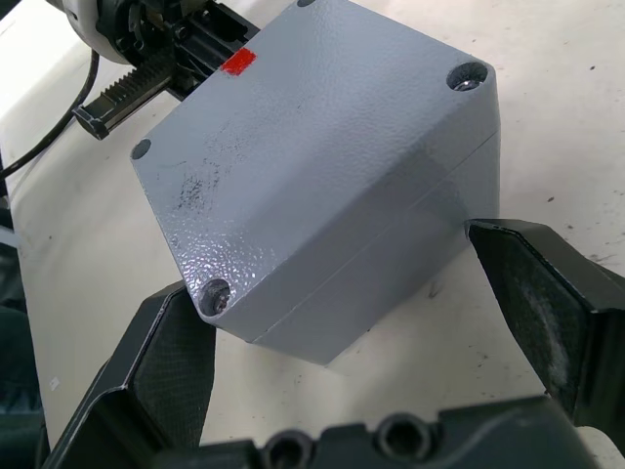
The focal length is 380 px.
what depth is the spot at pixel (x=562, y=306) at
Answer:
~64 mm
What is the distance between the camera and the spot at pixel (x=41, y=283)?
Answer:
~207 mm
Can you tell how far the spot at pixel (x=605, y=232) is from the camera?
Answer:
~102 mm
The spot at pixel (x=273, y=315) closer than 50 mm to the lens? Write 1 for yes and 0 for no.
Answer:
0
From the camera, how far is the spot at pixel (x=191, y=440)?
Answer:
~73 mm
